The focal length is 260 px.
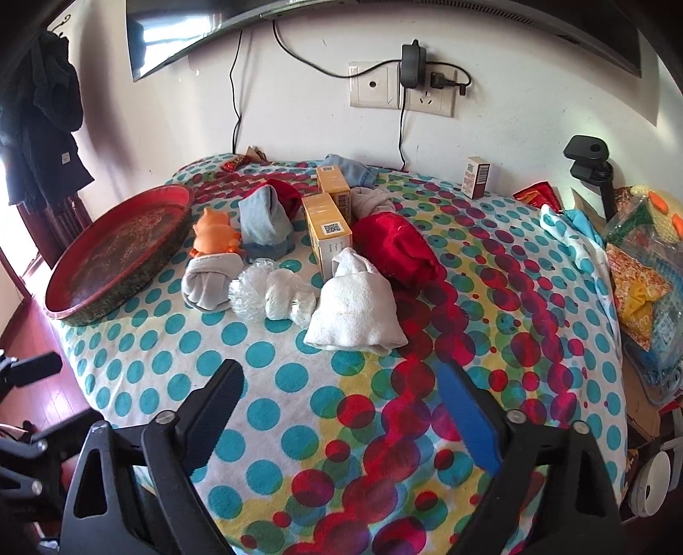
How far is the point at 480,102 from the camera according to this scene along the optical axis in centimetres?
28.6

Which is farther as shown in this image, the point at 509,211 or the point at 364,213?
the point at 509,211

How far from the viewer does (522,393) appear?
6.06 inches

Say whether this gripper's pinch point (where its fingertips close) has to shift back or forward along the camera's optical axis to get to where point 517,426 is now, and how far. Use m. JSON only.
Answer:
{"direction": "back", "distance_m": 0.069}

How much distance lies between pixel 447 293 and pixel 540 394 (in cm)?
12.7

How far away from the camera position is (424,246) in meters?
0.20

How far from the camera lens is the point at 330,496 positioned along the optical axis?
0.401ft

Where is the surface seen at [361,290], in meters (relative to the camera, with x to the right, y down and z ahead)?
(0.014, 0.000, 0.175)

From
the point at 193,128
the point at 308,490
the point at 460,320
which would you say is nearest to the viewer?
the point at 308,490

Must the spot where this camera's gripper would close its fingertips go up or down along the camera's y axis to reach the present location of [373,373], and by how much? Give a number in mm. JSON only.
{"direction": "down", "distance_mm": 24}

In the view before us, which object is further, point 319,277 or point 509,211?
point 509,211

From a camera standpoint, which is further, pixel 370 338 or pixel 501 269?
pixel 501 269

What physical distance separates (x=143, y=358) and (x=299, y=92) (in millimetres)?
478

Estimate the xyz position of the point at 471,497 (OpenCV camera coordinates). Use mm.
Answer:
(82, 129, 110)

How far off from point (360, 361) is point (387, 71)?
1.355 feet

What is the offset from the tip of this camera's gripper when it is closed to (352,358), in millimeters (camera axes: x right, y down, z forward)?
(7, 15, 62)

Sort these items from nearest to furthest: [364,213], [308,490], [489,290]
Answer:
[308,490]
[489,290]
[364,213]

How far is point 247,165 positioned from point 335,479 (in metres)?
0.56

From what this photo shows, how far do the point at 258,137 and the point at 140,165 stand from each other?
596 millimetres

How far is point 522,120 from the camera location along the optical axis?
0.27m

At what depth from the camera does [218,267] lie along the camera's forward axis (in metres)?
0.21

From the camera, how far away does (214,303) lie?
0.21 metres

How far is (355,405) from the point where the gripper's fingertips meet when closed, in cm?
5.6

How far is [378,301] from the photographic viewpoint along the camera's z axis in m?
0.17

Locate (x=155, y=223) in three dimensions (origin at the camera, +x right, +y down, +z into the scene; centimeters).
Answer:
(-32.5, -11.5, 36.6)

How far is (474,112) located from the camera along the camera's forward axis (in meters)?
0.30

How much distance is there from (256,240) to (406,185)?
0.26 metres
